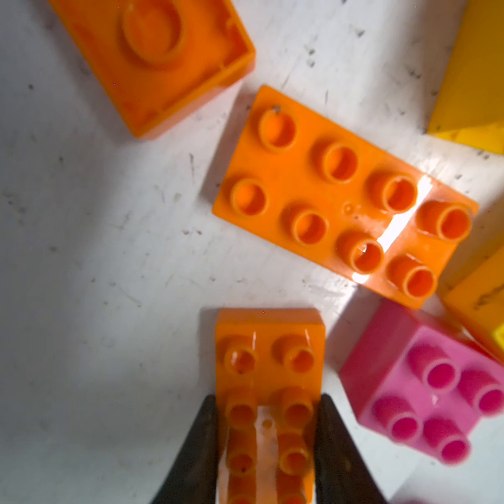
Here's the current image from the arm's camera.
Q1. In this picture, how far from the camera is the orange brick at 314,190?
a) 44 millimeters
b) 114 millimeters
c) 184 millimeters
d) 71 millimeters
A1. d

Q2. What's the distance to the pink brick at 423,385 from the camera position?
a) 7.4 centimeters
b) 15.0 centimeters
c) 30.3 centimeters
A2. a

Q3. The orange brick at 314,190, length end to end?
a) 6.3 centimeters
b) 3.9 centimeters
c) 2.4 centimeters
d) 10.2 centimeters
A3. a

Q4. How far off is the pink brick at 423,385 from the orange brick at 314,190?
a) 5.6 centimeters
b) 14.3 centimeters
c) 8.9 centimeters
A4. a

